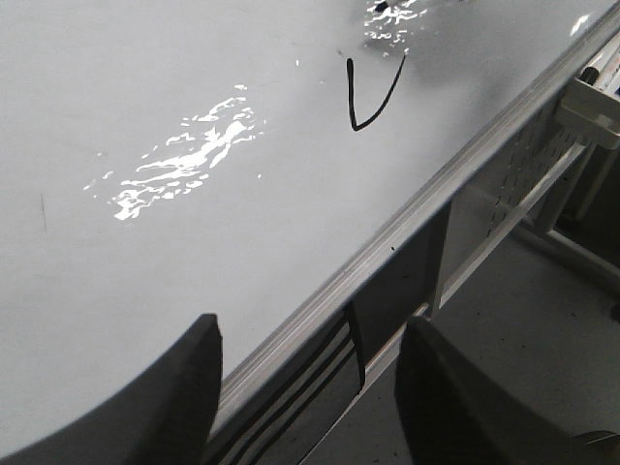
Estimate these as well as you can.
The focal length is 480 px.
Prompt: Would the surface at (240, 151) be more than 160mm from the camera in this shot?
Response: Yes

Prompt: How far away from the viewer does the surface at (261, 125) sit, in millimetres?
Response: 264

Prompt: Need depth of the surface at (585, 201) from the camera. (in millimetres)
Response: 1129

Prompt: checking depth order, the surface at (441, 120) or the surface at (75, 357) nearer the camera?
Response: surface at (75, 357)

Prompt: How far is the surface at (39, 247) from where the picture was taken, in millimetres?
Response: 219

